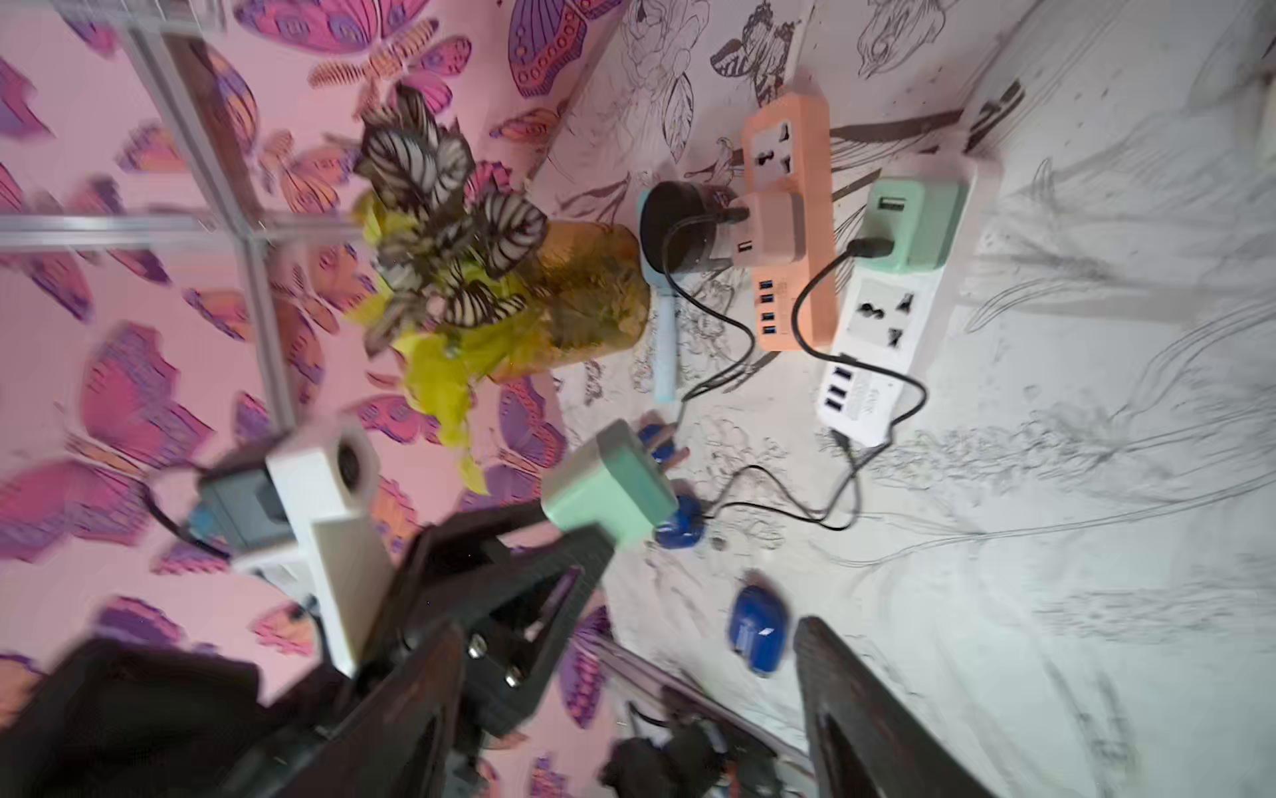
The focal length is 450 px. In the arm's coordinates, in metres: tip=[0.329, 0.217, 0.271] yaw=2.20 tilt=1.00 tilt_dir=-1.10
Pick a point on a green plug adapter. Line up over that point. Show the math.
Green plug adapter: pixel (914, 209)
Going straight down, the gripper lands at: (1060, 402)
Gap right in the picture ≈ -0.050 m
Gap up in the picture ≈ 0.086 m
Picture right, in the arm's axes = (cos(yaw), sin(yaw)) = (cos(2.20), sin(2.20)) = (-0.589, 0.808)
Picture up, in the arm's axes = (-sin(yaw), cos(yaw)) = (-0.808, -0.589)
Move = gap right * picture right + gap up * picture up = -0.050 * (-0.589, 0.808) + 0.086 * (-0.808, -0.589) = (-0.040, -0.091) m
Target = tip + move = (0.329, 0.217) + (-0.040, -0.091) = (0.289, 0.126) m
Distance to move = sqrt((-0.040)^2 + (-0.091)^2) = 0.099 m
Lined up already (within 0.02 m)? 0.099 >= 0.02, so no
